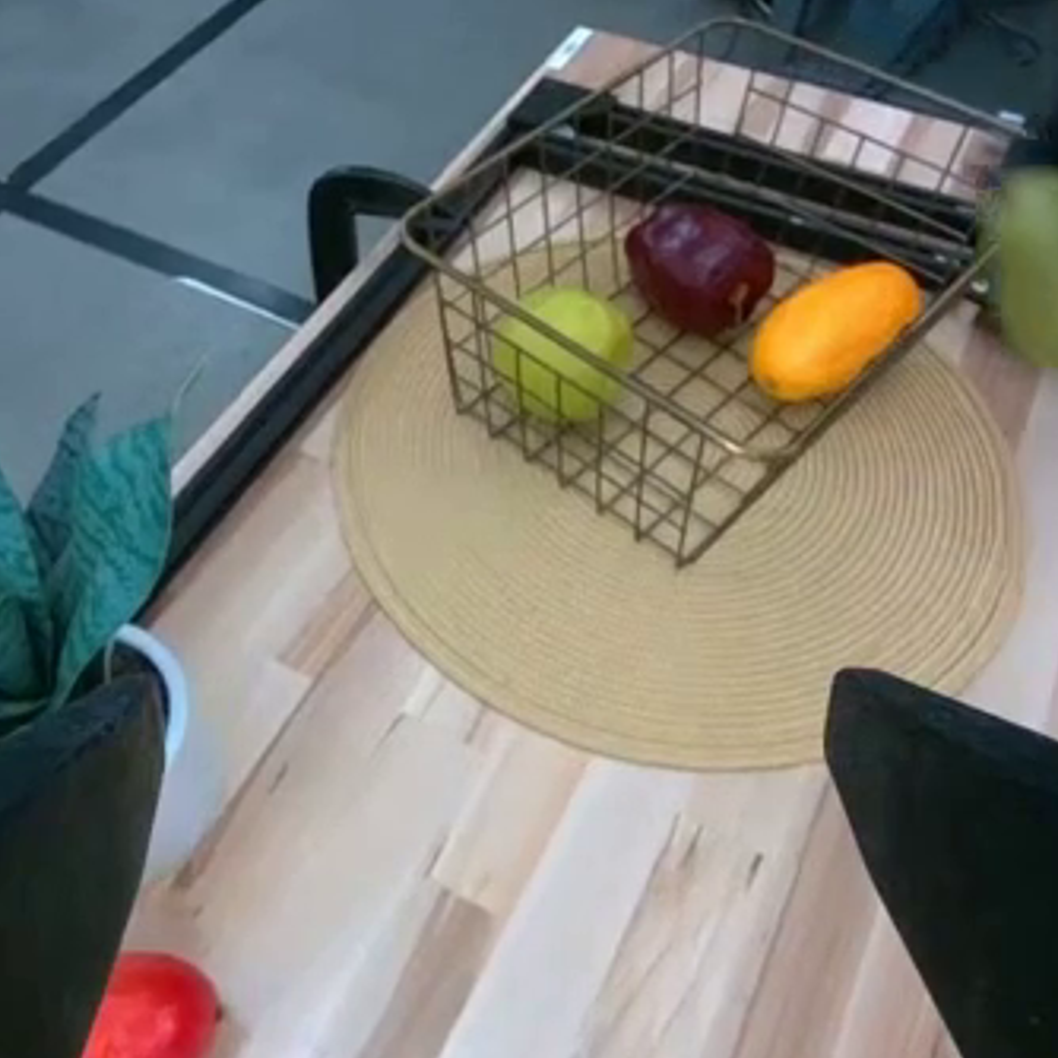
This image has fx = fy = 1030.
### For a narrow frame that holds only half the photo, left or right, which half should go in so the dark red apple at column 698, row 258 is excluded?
Left.

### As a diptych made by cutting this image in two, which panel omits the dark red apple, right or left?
Left.

